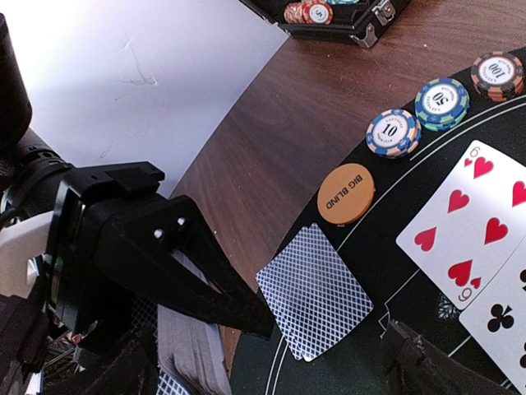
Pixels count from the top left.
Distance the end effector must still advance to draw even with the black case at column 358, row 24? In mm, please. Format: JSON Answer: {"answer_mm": 220}
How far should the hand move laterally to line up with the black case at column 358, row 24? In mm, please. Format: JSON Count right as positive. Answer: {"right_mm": 89}
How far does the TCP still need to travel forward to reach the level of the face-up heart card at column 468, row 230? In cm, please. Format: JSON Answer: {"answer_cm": 4.5}
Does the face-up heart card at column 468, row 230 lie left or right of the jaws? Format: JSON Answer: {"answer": "right"}
